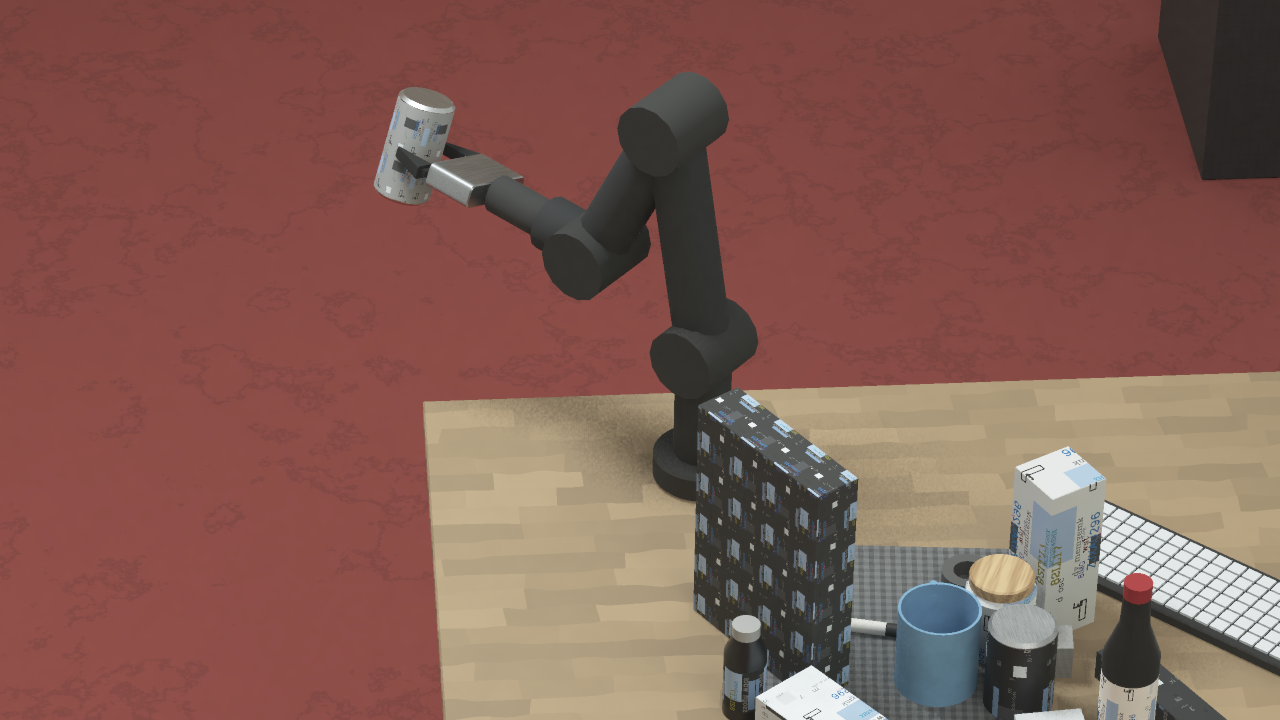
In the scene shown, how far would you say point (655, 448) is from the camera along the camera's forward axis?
17.733ft

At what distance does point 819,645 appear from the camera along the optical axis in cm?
506.0

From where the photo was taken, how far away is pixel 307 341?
6725 mm

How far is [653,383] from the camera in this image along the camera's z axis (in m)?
6.655

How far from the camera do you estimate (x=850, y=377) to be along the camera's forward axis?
6.672 metres

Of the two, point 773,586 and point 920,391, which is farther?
point 920,391

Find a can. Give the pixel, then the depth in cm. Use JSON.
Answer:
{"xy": [417, 137], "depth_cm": 542.1}

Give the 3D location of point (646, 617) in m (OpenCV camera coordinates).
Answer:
(0.007, 0.279, 5.214)

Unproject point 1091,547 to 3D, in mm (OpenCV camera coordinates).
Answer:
(483, 201, 5148)

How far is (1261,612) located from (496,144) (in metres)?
2.201

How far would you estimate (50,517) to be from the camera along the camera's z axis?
639.4 centimetres

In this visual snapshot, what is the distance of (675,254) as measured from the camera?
17.159 feet

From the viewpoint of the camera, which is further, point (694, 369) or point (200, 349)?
point (200, 349)

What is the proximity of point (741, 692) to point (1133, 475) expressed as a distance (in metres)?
0.631

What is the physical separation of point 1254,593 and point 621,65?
230.7cm

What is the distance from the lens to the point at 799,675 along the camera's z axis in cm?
503.5

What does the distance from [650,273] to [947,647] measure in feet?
6.213

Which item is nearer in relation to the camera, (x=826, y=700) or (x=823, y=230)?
(x=826, y=700)
